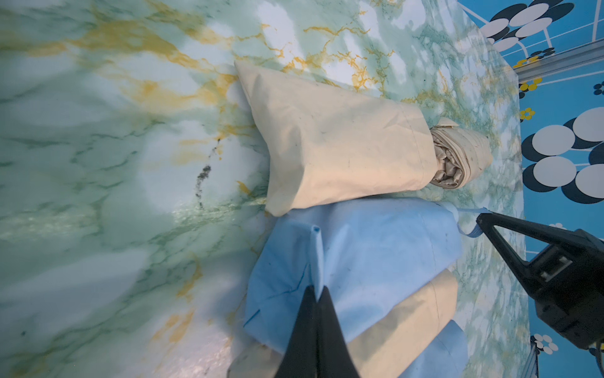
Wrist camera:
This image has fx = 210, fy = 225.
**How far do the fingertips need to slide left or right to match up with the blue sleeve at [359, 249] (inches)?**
1.0 in right, more or less.

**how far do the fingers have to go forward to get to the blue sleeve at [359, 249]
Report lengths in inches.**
Something like 0.9 in.

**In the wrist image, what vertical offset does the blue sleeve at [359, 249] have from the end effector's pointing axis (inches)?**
Go 0.2 in up.

